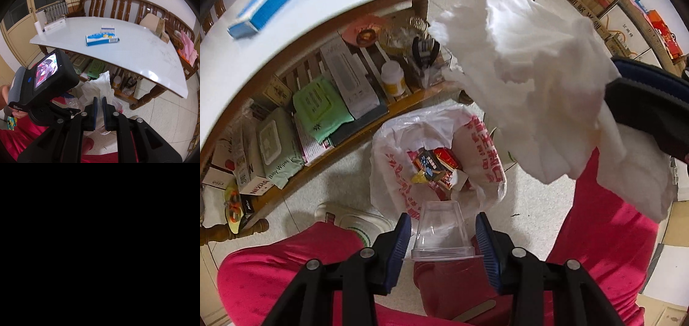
1. Please report the distance between the lens and the white tabletop at (131, 49). Measure in cm. A rough figure will do.
23 cm
2. What's the camera's distance to the smaller box at (108, 28)? Measure in cm. A rough figure will do.
28 cm
3. How far does the camera sit from the surface at (118, 91)? Measure in cm. A rough figure will do.
53 cm
4. distance from camera to the crumpled white tissue at (98, 86)? Measure in cm. A rough figure will do.
14 cm
5. How long would a straight line from the crumpled white tissue at (98, 86) to the white tabletop at (131, 49) be? Measure in cm. A rough figure will do.
18 cm
6. From this vantage point, how far off is the surface at (125, 43)? Measure in cm. A rough figure will do.
25 cm
